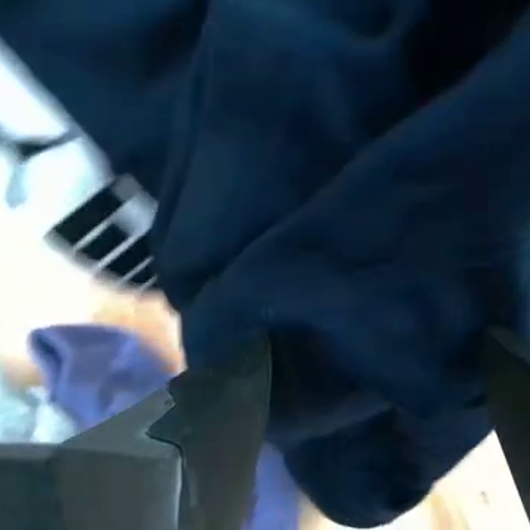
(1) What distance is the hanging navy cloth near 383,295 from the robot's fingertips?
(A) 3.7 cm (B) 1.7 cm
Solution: B
